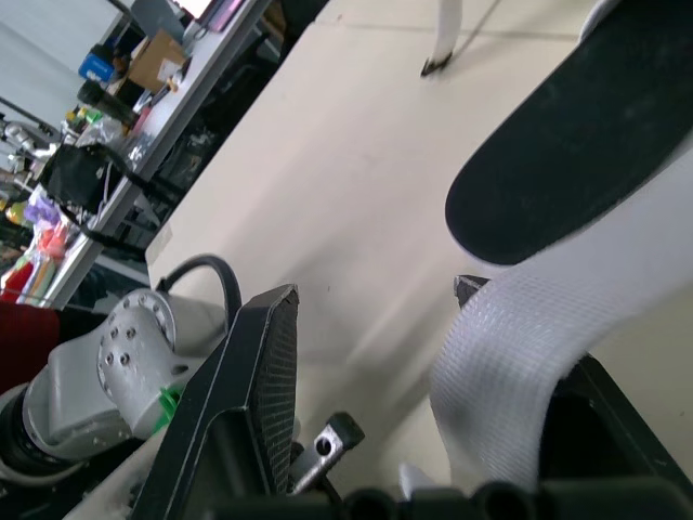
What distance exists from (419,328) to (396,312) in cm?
2.0

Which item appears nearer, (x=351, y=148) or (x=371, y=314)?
(x=371, y=314)

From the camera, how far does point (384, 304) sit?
250 millimetres

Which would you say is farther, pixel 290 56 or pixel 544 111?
pixel 290 56

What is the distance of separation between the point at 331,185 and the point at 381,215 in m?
0.08

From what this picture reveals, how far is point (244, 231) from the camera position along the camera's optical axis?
427 millimetres

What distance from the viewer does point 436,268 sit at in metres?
0.24

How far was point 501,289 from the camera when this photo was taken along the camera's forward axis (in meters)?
0.07

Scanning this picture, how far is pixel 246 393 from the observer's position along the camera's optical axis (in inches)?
2.50

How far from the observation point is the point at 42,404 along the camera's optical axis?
218 mm

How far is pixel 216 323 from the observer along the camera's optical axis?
21.5 cm

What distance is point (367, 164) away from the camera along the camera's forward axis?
0.34 metres

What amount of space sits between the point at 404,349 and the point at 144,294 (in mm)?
133

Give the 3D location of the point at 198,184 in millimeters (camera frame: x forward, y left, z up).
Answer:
(612, 217, 113)

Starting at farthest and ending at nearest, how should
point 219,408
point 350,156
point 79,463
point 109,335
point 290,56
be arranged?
point 290,56
point 350,156
point 79,463
point 109,335
point 219,408

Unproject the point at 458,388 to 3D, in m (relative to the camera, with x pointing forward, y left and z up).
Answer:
(0.075, -0.019, -0.022)

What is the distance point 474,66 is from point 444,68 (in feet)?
0.10

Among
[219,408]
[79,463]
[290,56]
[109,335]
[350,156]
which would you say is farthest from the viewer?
[290,56]

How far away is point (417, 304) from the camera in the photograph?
0.23 meters

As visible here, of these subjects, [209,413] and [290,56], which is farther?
[290,56]

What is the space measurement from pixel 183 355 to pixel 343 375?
93mm

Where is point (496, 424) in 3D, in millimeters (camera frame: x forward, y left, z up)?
(67, -23, -26)

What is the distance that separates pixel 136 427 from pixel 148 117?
4.547 ft
